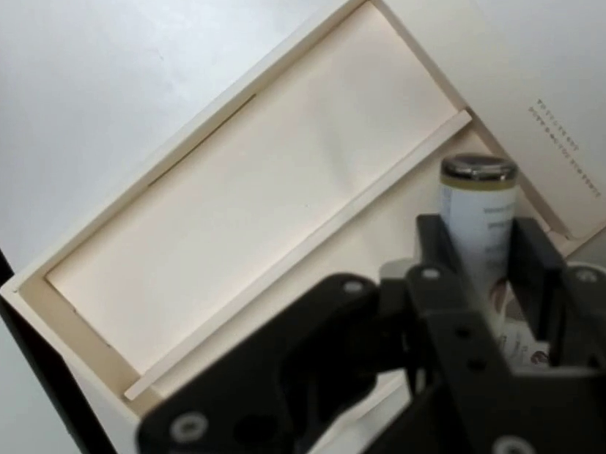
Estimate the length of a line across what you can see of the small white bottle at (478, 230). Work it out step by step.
True size ≈ 1.9 cm
Opposite edges: (448, 230), (511, 230)
Size in pixels = 511 - 448 = 63 px
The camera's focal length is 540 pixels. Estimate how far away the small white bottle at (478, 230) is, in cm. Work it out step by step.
Depth = focal length · true size / size in pixels = 540 · 1.9 / 63 = 16.3 cm
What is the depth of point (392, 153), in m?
0.304
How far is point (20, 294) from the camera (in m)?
0.278
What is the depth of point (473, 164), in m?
0.162
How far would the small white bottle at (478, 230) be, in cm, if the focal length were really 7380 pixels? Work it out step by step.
Depth = focal length · true size / size in pixels = 7380 · 1.9 / 63 = 222.6 cm
